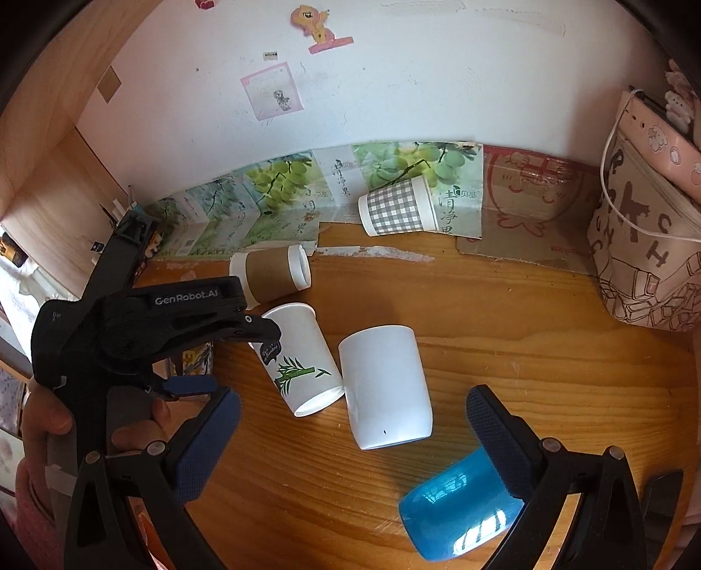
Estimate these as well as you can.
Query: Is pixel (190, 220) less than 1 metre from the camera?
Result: Yes
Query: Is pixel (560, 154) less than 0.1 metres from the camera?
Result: No
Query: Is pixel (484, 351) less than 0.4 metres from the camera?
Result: Yes
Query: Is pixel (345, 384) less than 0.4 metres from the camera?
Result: Yes
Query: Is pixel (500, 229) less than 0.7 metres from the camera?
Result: Yes
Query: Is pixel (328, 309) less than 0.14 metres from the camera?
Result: No
